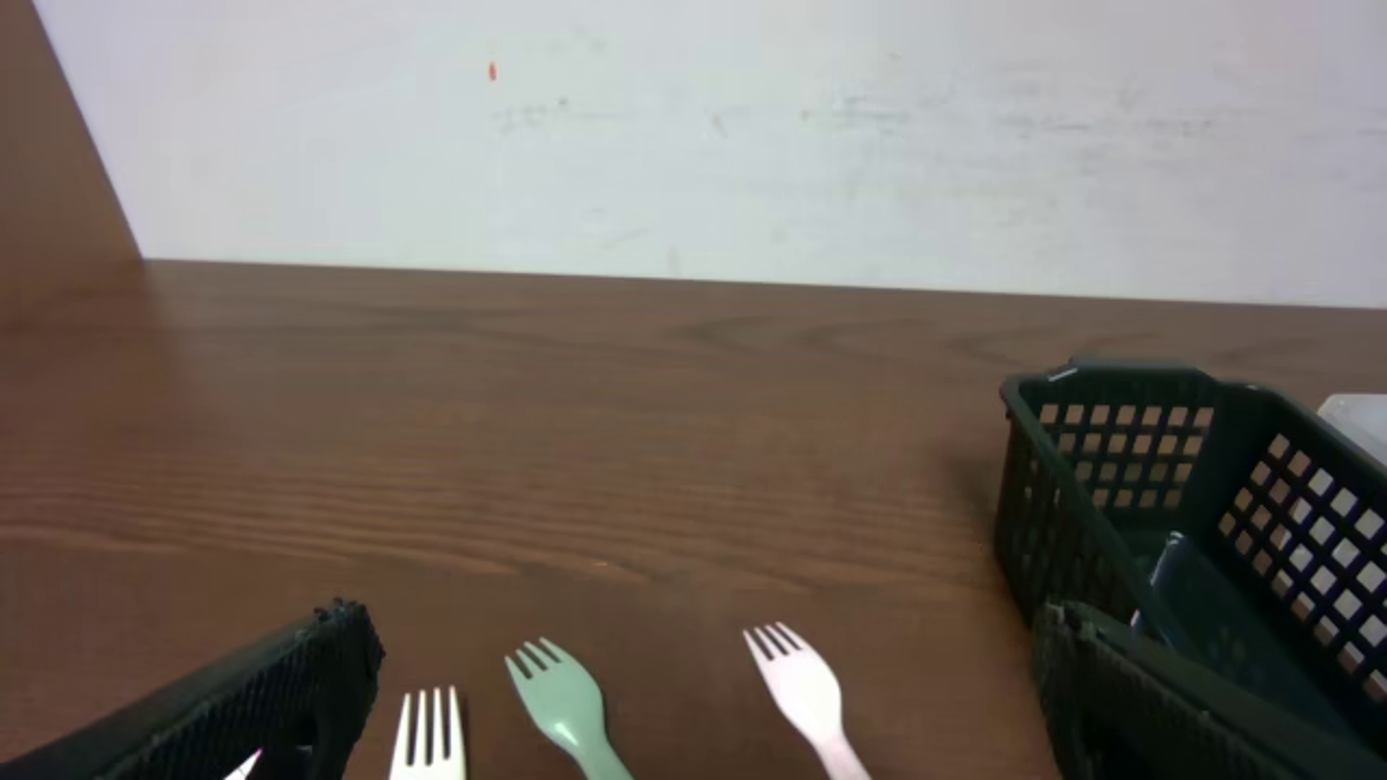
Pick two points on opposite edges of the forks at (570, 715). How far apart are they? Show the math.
True size ≈ 2.4 cm
Edges: (541, 732), (601, 698)
Size in pixels = √((601 − 541)² + (732 − 698)²) = 69 px
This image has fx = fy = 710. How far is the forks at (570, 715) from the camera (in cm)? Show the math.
Distance from the camera = focal length × true size / size in pixels = 710 × 2.4 / 69 = 24.7 cm
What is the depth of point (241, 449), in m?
0.400
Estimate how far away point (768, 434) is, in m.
0.424
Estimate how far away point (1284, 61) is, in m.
0.502
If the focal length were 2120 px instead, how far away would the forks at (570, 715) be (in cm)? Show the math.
Distance from the camera = focal length × true size / size in pixels = 2120 × 2.4 / 69 = 73.7 cm
